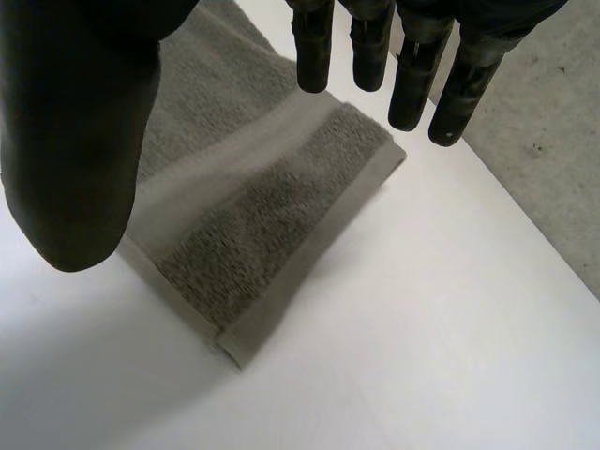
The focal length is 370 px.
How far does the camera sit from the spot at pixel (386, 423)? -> approximately 20.3 centimeters
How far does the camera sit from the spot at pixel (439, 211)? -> approximately 41.3 centimeters
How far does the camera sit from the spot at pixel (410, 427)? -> approximately 21.0 centimeters
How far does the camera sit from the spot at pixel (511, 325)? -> approximately 33.9 centimeters
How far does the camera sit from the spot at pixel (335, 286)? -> approximately 23.6 centimeters
